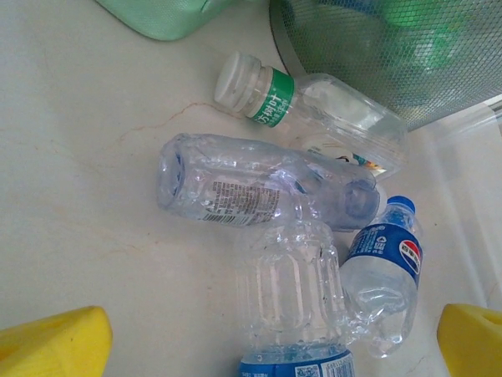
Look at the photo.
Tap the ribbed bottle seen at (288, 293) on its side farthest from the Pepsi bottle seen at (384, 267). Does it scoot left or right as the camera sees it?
right
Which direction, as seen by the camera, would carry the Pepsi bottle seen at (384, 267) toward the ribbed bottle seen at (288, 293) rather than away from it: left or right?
left
